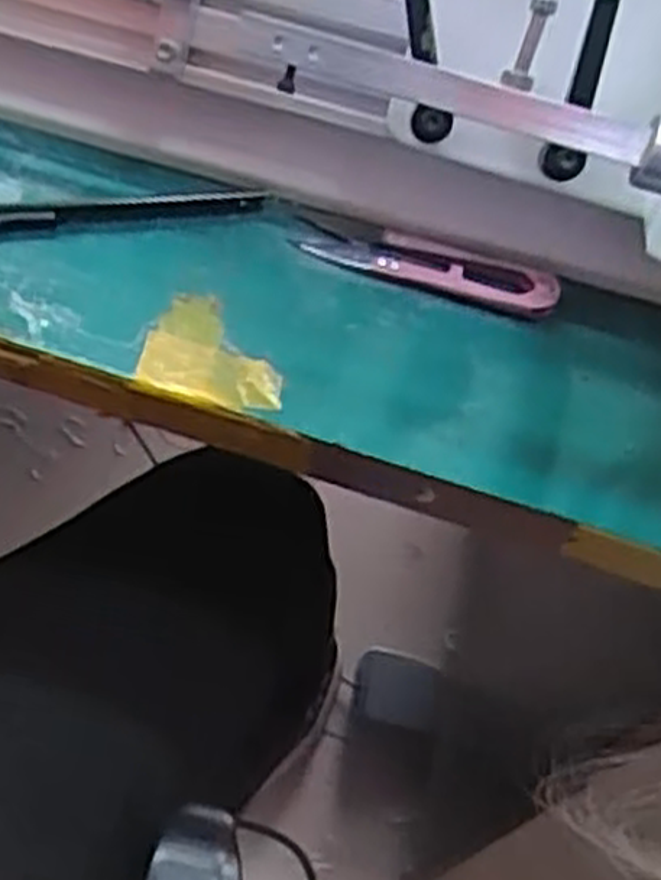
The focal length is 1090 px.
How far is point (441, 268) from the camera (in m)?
0.416
